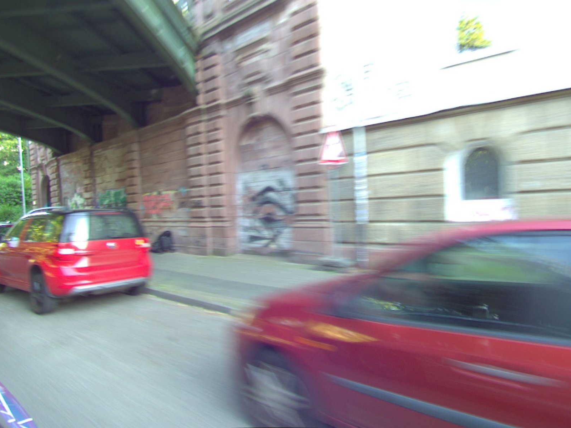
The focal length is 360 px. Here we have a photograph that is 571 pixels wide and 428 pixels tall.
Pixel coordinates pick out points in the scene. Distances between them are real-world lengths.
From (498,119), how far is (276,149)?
5121mm

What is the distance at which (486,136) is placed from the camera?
618 cm

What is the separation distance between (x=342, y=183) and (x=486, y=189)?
2722mm

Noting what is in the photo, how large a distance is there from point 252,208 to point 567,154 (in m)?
7.00

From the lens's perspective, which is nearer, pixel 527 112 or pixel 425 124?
pixel 527 112

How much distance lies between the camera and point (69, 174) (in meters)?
17.8

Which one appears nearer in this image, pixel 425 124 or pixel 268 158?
pixel 425 124

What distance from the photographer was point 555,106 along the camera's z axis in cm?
554

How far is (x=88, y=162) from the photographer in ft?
52.1

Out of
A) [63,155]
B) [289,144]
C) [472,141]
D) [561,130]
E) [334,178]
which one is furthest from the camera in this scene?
[63,155]

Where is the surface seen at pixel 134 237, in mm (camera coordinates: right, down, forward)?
(-2620, 385, 6136)

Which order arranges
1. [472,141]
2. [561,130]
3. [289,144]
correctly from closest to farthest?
[561,130] < [472,141] < [289,144]

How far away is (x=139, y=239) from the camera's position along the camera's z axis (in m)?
6.18

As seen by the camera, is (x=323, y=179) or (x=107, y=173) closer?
(x=323, y=179)

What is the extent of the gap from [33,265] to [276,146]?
19.6 feet

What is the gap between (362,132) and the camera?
7431 mm

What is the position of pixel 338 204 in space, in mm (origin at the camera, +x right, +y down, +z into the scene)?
(1172, -213, 7882)

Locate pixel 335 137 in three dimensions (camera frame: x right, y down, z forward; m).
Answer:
(1.01, -1.50, 7.16)

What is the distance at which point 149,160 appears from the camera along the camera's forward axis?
1271 cm

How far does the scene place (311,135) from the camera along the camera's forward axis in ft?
26.5

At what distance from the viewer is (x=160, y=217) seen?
12.3 m

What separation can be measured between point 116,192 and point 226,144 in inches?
272

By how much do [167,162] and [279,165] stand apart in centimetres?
466
